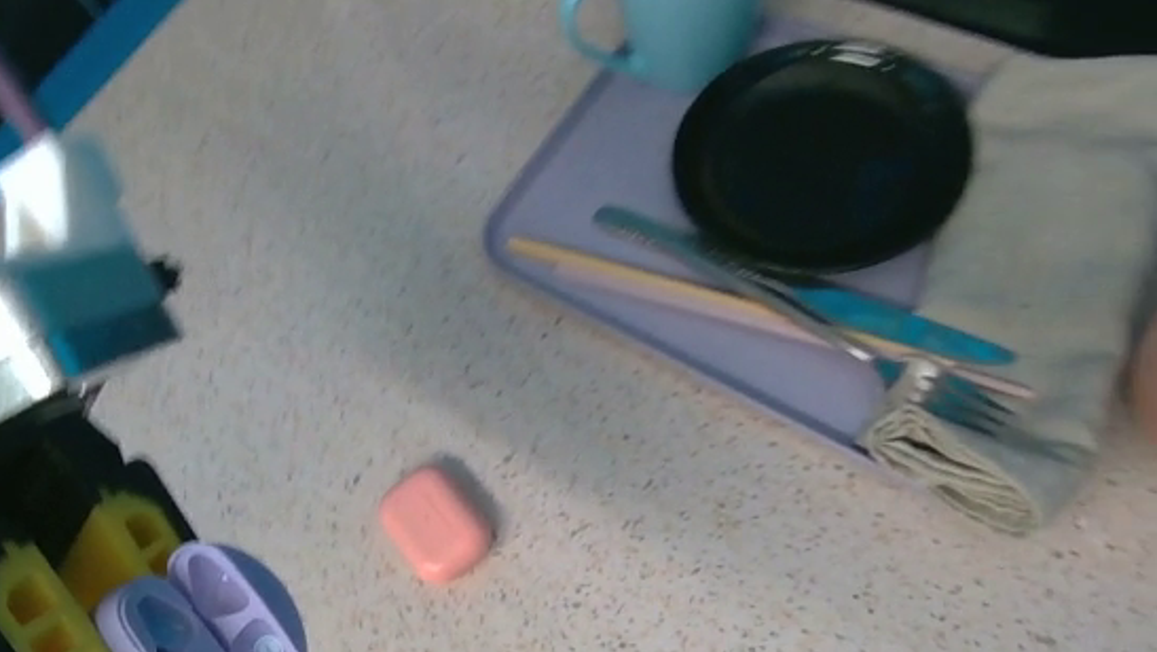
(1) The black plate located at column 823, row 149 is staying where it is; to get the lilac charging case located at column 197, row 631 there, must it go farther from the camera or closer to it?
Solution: farther
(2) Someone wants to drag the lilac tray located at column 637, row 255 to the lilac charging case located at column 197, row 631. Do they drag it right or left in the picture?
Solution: left
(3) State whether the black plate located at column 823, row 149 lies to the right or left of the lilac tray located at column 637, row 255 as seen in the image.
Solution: right
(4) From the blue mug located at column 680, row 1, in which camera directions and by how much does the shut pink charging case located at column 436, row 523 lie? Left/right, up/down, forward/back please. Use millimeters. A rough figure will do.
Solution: left by 123 mm, down by 265 mm and back by 3 mm
